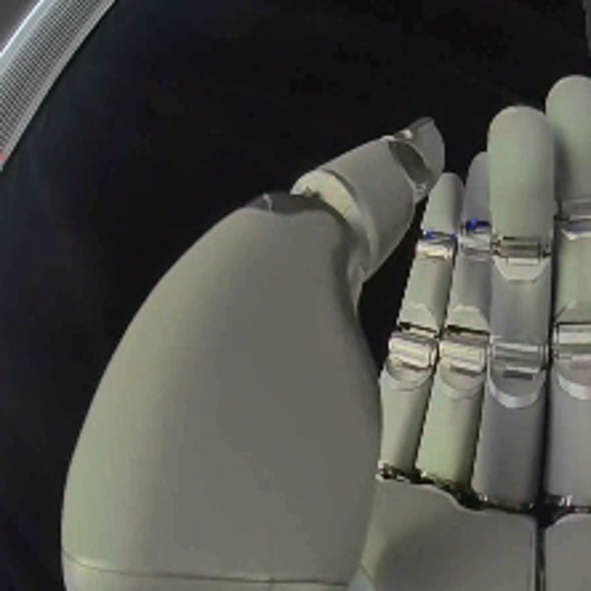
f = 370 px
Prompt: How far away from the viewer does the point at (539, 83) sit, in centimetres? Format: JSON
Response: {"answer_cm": 59.6}

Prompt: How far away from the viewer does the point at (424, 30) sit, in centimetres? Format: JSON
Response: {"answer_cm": 70.3}

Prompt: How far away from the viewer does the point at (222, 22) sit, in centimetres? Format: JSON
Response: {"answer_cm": 88.9}

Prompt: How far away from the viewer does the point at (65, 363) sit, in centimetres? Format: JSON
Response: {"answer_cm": 70.9}

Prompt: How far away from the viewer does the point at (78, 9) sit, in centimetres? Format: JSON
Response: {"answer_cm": 105.4}

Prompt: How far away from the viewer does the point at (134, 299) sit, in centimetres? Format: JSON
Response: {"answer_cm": 70.2}

